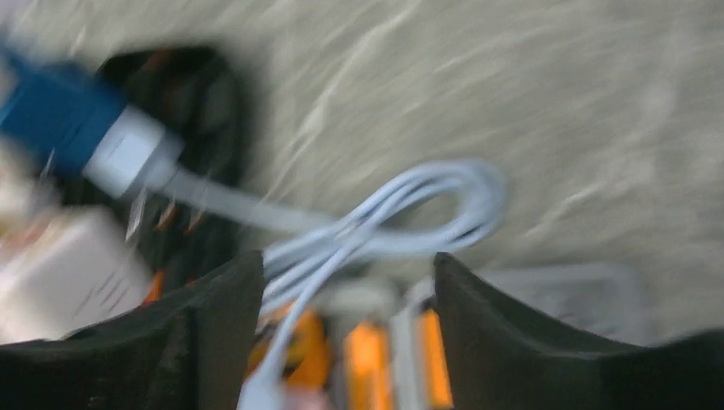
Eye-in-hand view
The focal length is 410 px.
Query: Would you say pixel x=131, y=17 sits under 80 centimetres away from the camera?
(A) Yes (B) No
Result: A
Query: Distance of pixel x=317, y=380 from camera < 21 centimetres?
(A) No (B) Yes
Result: A
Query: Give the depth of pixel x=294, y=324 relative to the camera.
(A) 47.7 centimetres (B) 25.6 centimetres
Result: B
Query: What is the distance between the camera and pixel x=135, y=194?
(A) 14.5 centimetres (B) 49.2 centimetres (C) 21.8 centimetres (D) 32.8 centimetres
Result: D
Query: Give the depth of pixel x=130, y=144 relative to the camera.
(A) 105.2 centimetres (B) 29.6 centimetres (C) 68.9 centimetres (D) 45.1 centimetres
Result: B
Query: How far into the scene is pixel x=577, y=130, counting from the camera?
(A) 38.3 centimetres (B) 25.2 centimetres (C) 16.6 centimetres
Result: B
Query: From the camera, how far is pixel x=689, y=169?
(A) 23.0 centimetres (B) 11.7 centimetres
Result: A
